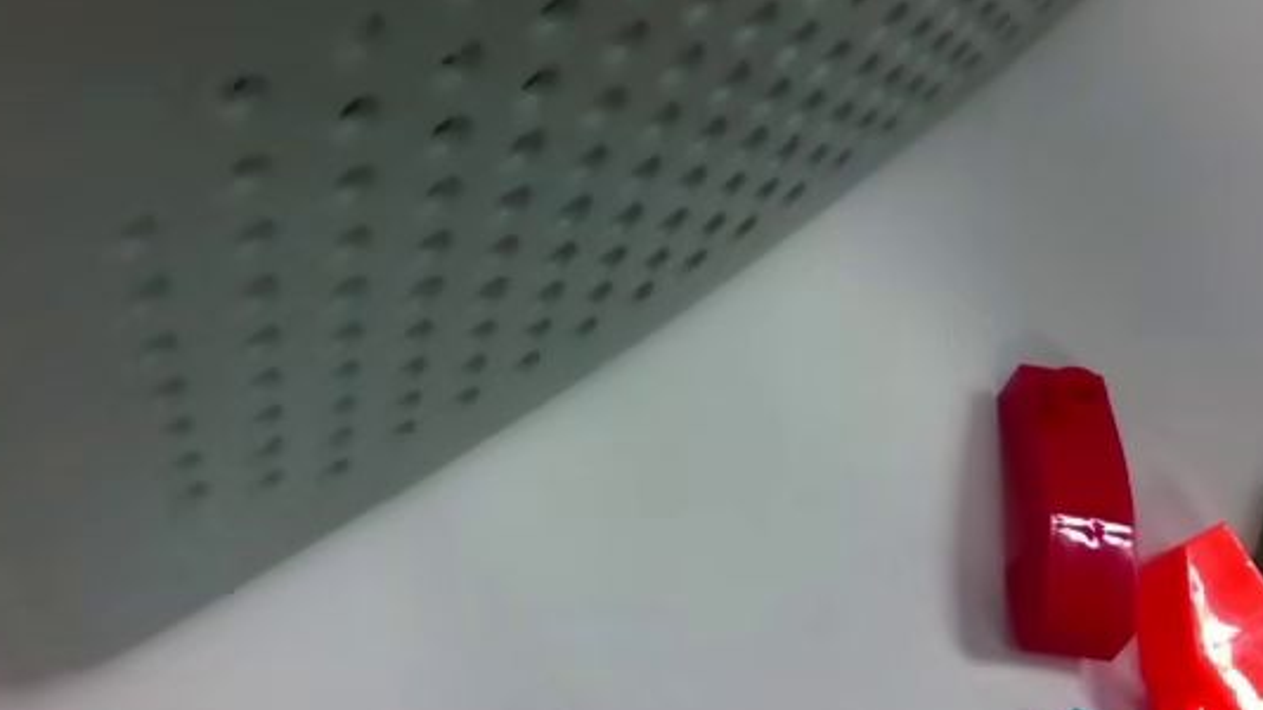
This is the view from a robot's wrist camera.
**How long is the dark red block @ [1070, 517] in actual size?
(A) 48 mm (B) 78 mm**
A

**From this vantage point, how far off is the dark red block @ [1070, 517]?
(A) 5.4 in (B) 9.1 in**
B

